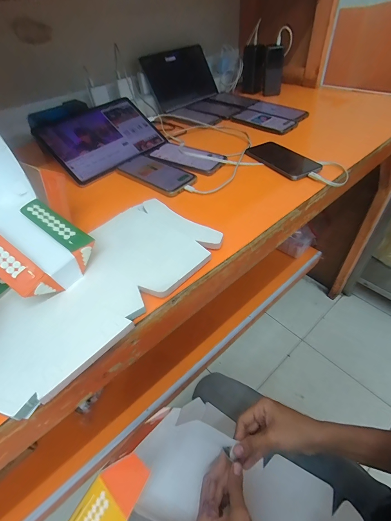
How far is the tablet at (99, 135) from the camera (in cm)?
60.4
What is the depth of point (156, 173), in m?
0.54
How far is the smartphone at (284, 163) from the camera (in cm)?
56.3
